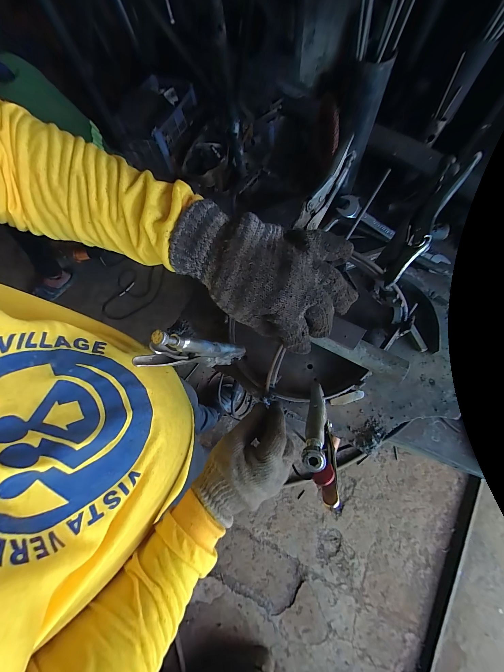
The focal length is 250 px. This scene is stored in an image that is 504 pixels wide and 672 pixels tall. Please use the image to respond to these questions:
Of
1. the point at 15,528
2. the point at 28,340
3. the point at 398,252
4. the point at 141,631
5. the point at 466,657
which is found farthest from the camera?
the point at 466,657

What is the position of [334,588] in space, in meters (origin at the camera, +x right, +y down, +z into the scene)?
(0.307, 0.937, 0.945)

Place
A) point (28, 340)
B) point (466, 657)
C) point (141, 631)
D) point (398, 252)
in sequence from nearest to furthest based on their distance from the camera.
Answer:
1. point (28, 340)
2. point (141, 631)
3. point (398, 252)
4. point (466, 657)

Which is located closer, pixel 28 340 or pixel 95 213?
pixel 28 340

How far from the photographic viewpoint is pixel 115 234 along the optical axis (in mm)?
237

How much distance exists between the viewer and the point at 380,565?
0.947m

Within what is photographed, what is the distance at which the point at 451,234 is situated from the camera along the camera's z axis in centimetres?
45.9

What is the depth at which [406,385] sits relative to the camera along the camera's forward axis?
35.4 centimetres

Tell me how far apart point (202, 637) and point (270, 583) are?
0.308 metres

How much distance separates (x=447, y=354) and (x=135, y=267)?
1.480 meters

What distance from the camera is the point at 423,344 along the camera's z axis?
364 mm

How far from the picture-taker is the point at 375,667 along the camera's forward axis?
86.8cm

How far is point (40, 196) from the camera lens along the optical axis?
0.730 feet

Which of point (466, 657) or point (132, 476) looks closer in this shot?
point (132, 476)

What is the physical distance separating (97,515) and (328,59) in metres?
2.075

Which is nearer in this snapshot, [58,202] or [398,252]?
[58,202]

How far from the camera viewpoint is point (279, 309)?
0.748 ft

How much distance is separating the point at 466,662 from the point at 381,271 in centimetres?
140.6

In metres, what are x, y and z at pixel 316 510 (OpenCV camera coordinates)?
(0.260, 0.707, 1.029)

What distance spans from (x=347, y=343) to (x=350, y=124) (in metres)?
0.290

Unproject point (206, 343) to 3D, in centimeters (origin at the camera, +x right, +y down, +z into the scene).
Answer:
(-4.7, 0.8, 26.3)

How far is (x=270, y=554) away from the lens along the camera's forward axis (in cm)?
100.4

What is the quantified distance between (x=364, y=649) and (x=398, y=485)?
0.546 metres
